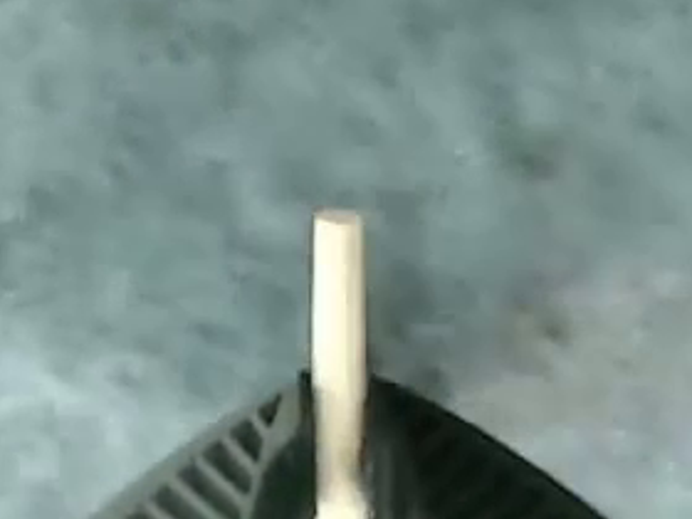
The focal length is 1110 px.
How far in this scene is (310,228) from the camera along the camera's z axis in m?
0.117

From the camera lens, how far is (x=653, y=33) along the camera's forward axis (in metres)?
0.107

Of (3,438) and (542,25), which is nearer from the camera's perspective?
(542,25)

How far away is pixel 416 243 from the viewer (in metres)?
0.118

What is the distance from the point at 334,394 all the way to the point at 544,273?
0.087 feet

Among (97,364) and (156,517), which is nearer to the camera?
(156,517)

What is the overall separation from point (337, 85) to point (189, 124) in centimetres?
1.5

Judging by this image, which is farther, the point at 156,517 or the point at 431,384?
the point at 431,384

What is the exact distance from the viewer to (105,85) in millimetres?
110

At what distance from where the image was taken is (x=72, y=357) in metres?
0.125

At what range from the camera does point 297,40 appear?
0.108 metres

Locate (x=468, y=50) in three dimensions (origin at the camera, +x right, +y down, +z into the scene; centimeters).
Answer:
(1.2, -2.0, 10.8)

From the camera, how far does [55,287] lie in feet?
0.395

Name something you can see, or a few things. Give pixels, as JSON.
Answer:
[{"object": "single pale wooden chopstick", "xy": [334, 302]}]

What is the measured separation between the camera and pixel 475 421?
0.130m

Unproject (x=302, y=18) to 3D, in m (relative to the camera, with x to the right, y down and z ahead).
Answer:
(-0.004, -0.023, 0.106)

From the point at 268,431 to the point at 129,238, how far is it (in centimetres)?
2.5

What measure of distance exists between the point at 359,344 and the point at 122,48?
0.132ft
